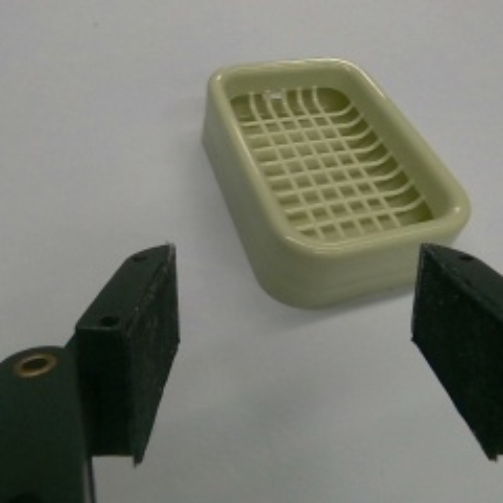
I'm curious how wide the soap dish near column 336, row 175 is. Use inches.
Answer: Approximately 3.5in.
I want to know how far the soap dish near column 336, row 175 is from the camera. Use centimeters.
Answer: Roughly 20.6cm.
